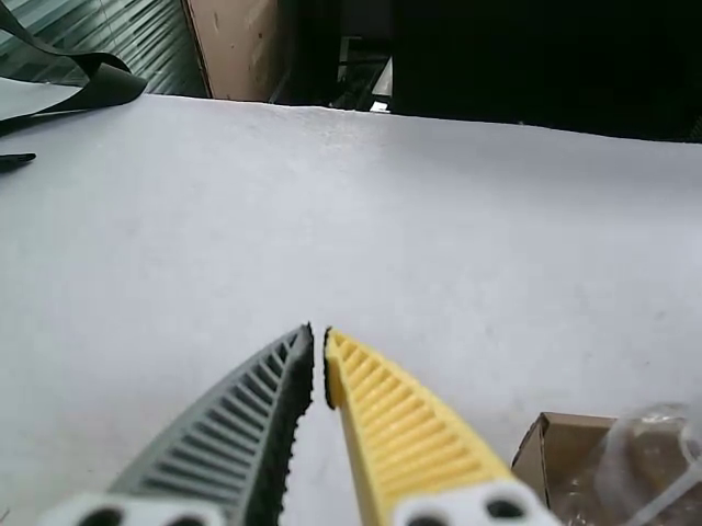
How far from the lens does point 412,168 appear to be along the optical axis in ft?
1.14

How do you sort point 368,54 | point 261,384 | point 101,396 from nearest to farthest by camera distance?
point 261,384, point 101,396, point 368,54

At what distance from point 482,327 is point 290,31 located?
3.121 feet

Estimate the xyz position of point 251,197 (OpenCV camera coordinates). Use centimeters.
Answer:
(-6.6, -4.3, 32.6)

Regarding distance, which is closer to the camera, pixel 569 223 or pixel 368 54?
pixel 569 223

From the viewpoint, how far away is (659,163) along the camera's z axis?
0.35 meters

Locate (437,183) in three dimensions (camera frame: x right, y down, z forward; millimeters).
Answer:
(58, -54, 338)

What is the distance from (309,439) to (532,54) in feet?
1.31

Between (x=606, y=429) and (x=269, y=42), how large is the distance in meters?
0.94

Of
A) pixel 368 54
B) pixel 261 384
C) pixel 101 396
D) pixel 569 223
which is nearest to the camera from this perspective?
pixel 261 384

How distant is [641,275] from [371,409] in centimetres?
24.4

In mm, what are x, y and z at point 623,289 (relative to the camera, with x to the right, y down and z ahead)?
(151, 15, 277)

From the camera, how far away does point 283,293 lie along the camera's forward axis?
27.6 centimetres

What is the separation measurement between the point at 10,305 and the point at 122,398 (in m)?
0.09

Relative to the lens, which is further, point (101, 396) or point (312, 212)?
point (312, 212)

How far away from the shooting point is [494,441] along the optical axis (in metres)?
0.22

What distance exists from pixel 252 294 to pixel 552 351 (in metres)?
0.16

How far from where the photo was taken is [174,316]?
26.4cm

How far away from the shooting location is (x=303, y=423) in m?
0.23

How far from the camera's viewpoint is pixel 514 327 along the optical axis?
261 mm

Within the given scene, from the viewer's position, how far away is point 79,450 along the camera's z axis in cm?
21.6

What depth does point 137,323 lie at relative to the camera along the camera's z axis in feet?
0.85

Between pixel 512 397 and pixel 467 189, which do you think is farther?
pixel 467 189
